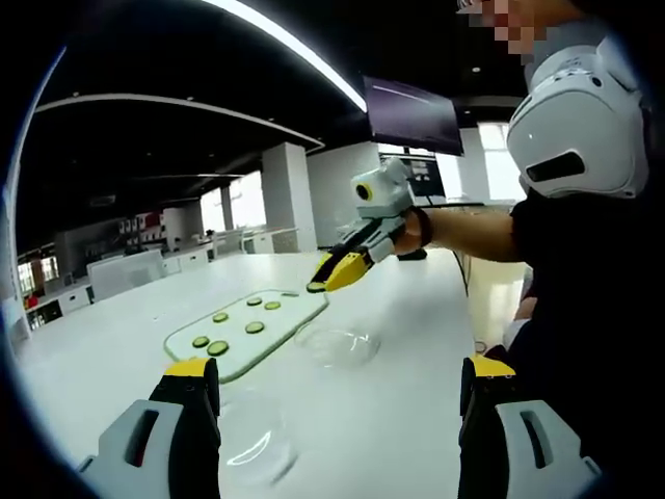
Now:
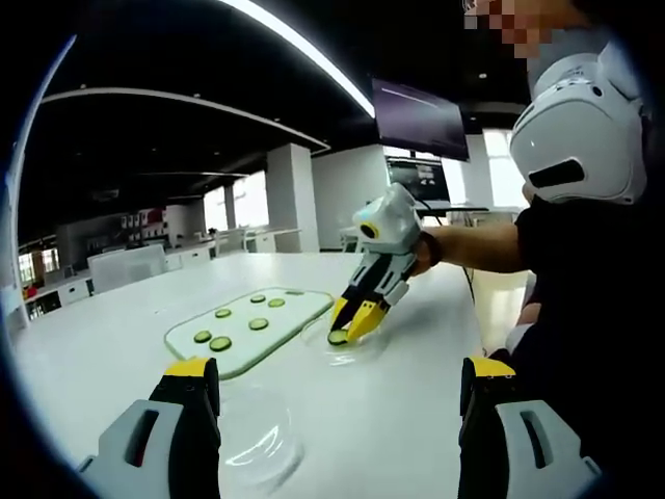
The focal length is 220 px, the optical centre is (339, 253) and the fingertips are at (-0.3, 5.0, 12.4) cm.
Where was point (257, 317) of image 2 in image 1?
[253, 320]
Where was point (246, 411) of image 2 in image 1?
[242, 414]
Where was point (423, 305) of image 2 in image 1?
[418, 301]
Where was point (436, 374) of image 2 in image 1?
[431, 374]
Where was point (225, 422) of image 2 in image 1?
[224, 423]
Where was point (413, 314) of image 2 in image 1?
[408, 312]
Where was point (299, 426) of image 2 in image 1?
[294, 428]
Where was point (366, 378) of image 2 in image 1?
[361, 380]
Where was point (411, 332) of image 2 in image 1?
[407, 330]
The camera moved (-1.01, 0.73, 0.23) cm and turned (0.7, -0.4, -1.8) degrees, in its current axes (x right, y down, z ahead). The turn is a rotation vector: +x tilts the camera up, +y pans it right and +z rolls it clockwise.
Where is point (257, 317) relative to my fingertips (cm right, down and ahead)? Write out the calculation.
Match in image 1: (253, 320)
Lens distortion: small
Corrected for the turn = (253, 320) rotated by (-0.7, 0.4, 1.8) degrees = (252, 320)
Disparity in x = 252 - 257 = -5 px, too small to triangulate
Estimated depth ≈ 34.0 cm
Right of the camera ≈ -13.9 cm
Down from the camera ≈ 10.8 cm
Offset = (right, down, depth) - fingertips = (-13.9, 10.8, 34.0) - (-0.3, 5.0, 12.4) = (-13.6, 5.8, 21.6) cm
Between the fingers? no
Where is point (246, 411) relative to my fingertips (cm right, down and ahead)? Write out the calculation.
Match in image 1: (242, 414)
Lens distortion: too large to triangulate
Estimated depth ≈ 14.8 cm
Right of the camera ≈ -8.4 cm
Down from the camera ≈ 14.3 cm
Offset = (right, down, depth) - fingertips = (-8.4, 14.3, 14.8) - (-0.3, 5.0, 12.4) = (-8.1, 9.3, 2.4) cm
Between the fingers? no
